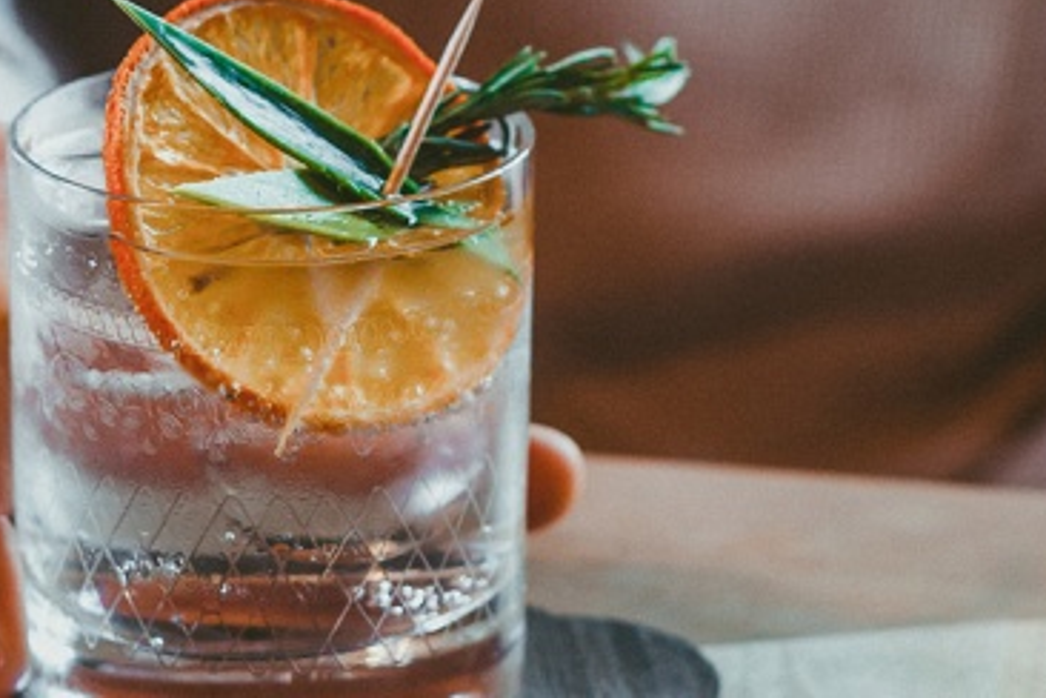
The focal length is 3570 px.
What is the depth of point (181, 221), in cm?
53.8
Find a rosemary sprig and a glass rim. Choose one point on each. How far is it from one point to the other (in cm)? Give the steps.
Rosemary sprig: at (438, 150), depth ≈ 57.0 cm
Glass rim: at (435, 193), depth ≈ 53.8 cm
Gap in the image plane ≈ 0.8 cm
Depth gap = 57.0 - 53.8 = 3.2 cm
Total distance = √(gap in the image plane² + depth gap²) = √(0.8² + 3.2²) = 3.3 cm
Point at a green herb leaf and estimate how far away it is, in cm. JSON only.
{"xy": [270, 107], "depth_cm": 54.4}
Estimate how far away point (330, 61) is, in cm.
57.8
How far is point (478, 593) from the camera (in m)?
0.599
